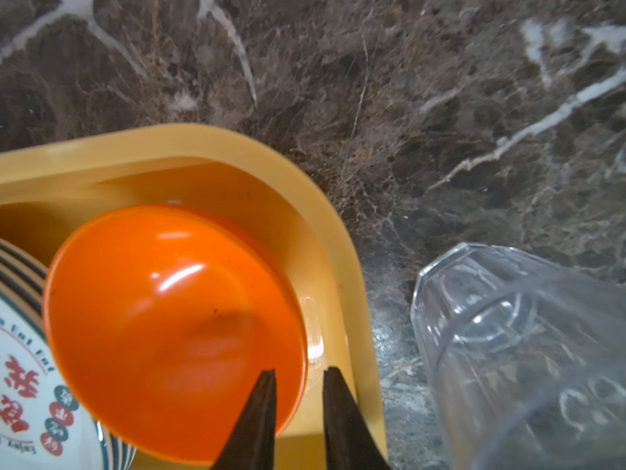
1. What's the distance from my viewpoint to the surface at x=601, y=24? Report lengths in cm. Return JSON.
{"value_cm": 11.3}
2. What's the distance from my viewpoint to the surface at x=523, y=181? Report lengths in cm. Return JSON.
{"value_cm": 13.2}
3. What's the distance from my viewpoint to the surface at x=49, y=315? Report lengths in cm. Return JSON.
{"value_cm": 10.6}
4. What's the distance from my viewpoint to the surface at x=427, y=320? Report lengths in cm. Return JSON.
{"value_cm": 15.2}
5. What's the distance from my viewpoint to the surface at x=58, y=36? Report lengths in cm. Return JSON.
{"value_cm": 13.1}
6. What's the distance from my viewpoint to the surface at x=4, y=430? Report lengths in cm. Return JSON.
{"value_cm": 17.6}
